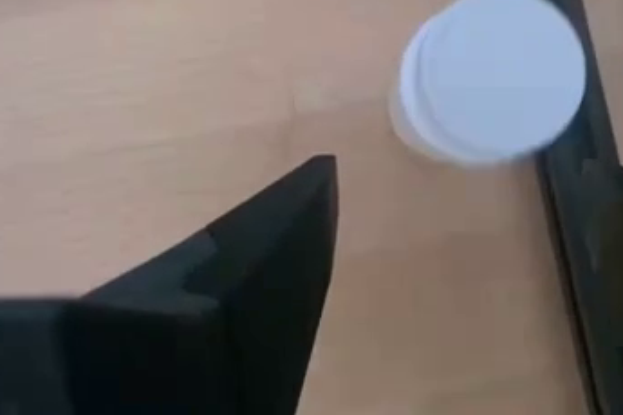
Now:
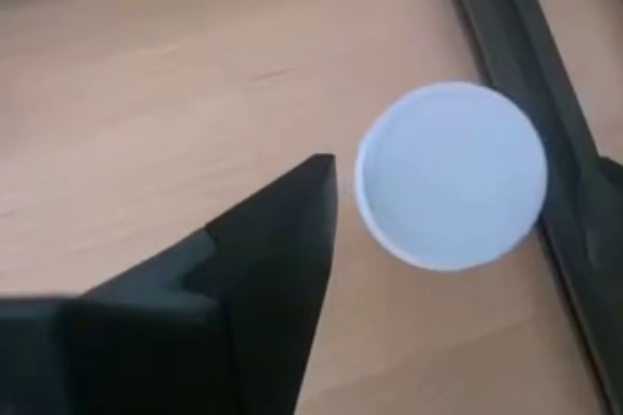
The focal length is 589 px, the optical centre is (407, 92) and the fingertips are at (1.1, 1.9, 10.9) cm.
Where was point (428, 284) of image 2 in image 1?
[431, 183]
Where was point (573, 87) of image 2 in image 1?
[586, 14]
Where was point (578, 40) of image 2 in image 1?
out of view
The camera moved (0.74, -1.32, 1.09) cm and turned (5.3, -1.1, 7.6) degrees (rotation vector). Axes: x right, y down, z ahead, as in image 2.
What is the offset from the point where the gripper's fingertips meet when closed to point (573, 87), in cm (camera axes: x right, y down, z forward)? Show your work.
Match in image 1: (586, 14)
Lens distortion: small
Without the rotation = (586, 14) rotated by (-5.3, 1.1, -7.6) degrees = (588, 45)
Parallax in y = 45 - 87 = -42 px
Pixels from centre = 45 - 92 = -47 px
Depth = (focal length * move down - pixels from centre * move ahead) / parallax = (589 * (-1.32) - (-47) * 1.09) / (-42) = (-777.48 - (-51.23)) / (-42) = -726.25 / (-42) = 17.3 cm
Right of the camera = (x - centre x) * depth / focal length = (573 - 407) * 17.3 / 589 = 4.9 cm
Down from the camera = (y - centre y) * depth / focal length = (87 - 92) * 17.3 / 589 = -0.1 cm
Offset = (right, down, depth) - fingertips = (4.9, -0.1, 17.3) - (1.1, 1.9, 10.9) = (3.8, -2.0, 6.4) cm
Between the fingers? no
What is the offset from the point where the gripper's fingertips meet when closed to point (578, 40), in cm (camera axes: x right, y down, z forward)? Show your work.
Match in image 1: out of view, so can't triangulate
Estimated depth ≈ 18.8 cm
Right of the camera = (x - centre x) * depth / focal length = (578 - 407) * 18.8 / 589 = 5.5 cm
Down from the camera = (y - centre y) * depth / focal length = (40 - 92) * 18.8 / 589 = -1.7 cm
Offset = (right, down, depth) - fingertips = (5.5, -1.7, 18.8) - (1.1, 1.9, 10.9) = (4.4, -3.6, 7.9) cm
Between the fingers? no
